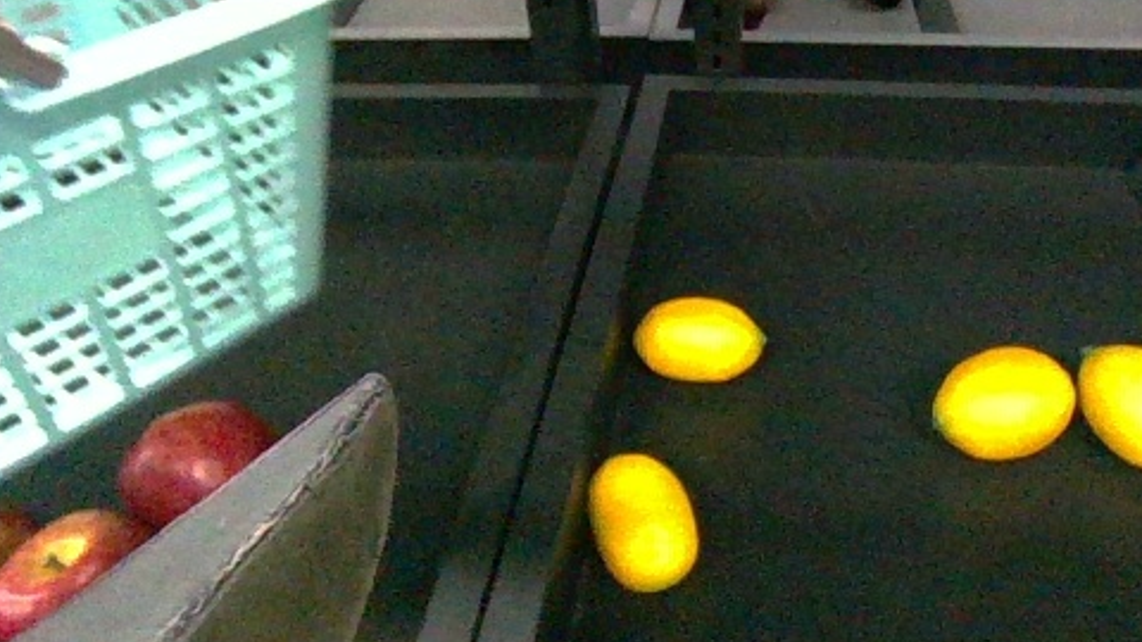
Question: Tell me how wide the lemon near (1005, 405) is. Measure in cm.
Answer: Best guess: 8.6 centimeters.

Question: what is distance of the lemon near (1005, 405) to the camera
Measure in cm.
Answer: 57.3 centimeters from the camera.

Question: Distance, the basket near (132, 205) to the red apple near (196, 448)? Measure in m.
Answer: ~0.168 meters

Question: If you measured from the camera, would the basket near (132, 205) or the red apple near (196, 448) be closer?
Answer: The basket is in front.

